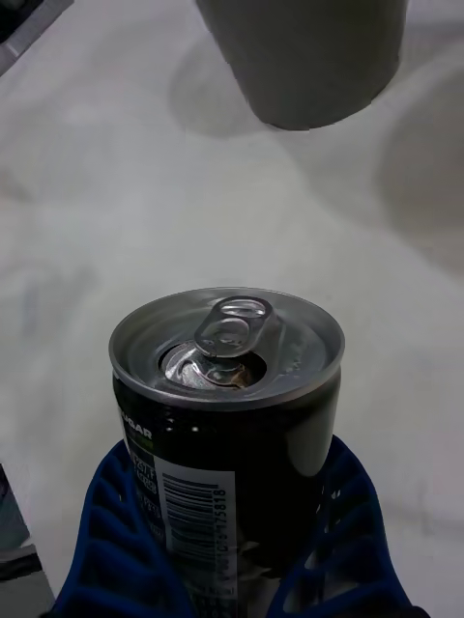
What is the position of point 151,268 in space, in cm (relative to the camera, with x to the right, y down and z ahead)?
(-7.5, -4.2, 37.3)

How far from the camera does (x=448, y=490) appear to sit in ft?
0.714

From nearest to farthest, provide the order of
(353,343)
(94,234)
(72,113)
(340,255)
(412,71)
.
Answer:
1. (353,343)
2. (340,255)
3. (412,71)
4. (94,234)
5. (72,113)

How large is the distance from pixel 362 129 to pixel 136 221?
0.242 meters

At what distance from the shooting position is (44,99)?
0.613m

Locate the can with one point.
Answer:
[228, 426]

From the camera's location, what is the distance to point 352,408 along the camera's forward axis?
0.255 meters

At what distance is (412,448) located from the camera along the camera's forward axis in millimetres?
233

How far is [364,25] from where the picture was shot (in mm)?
277

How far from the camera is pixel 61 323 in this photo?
1.277 ft

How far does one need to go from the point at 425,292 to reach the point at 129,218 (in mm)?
303

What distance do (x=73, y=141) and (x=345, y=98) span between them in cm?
37.7

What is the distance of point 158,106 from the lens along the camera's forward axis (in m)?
0.484

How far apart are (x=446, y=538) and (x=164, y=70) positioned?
1.922ft

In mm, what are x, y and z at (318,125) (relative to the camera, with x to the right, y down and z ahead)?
(86, -178, 359)

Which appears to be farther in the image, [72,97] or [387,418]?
[72,97]

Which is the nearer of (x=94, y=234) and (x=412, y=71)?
(x=412, y=71)

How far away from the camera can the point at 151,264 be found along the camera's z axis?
14.82 inches
